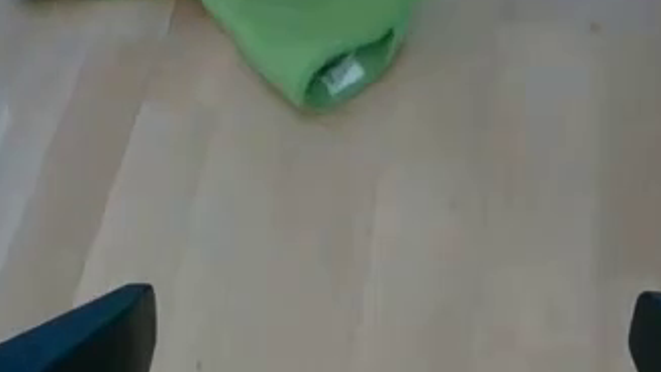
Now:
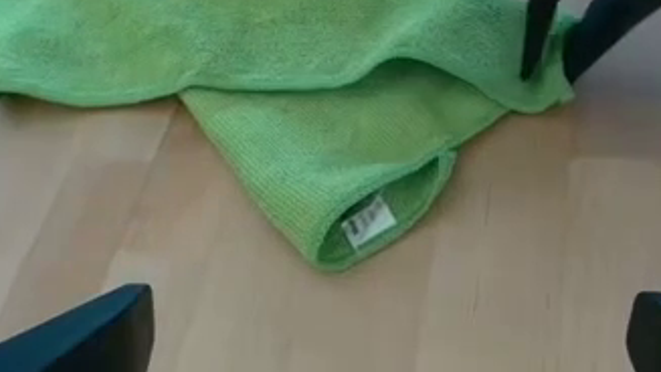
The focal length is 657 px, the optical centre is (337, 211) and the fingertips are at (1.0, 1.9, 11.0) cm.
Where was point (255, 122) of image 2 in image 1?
out of view
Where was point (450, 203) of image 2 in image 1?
[405, 55]
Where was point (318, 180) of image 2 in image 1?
[302, 42]
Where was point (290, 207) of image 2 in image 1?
[279, 67]
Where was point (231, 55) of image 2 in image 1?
out of view
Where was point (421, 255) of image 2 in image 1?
[383, 99]
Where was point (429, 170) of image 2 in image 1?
[388, 39]
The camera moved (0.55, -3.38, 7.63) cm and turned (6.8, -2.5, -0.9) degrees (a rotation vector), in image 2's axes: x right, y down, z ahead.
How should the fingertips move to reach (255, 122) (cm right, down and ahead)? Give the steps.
In image 1: out of view, so can't triangulate
Estimated depth ≈ 30.0 cm
Right of the camera = (x − centre x) × depth / focal length = (255 − 337) × 30.0 / 657 = -3.7 cm
Down from the camera = (y − centre y) × depth / focal length = (122 − 211) × 30.0 / 657 = -4.1 cm
From the fingertips = (right, down, depth) − fingertips = (-3.7, -4.1, 30.0) − (1.0, 1.9, 11.0) = (-4.7, -6.0, 19.0) cm
Would closing now pinch that exact spot? no
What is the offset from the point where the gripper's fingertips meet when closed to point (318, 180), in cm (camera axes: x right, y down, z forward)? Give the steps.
In image 1: (302, 42)
Lens distortion: small
With the camera's turn undone = (302, 42) rotated by (-6.8, 2.5, 0.9) degrees = (333, 123)
Shift in y = 123 − 180 = -57 px
Pixels from centre = 123 − 211 = -88 px
Depth = (focal length × move down − pixels from centre × move ahead) / shift = (657 × (-3.38) − (-88) × 7.63) / (-57) = (-2220.66 − (-671.44)) / (-57) = -1549.22 / (-57) = 27.2 cm
Right of the camera = (x − centre x) × depth / focal length = (318 − 337) × 27.2 / 657 = -0.8 cm
Down from the camera = (y − centre y) × depth / focal length = (180 − 211) × 27.2 / 657 = -1.3 cm
From the fingertips = (right, down, depth) − fingertips = (-0.8, -1.3, 27.2) − (1.0, 1.9, 11.0) = (-1.8, -3.2, 16.2) cm
Would closing now pinch that exact spot? no
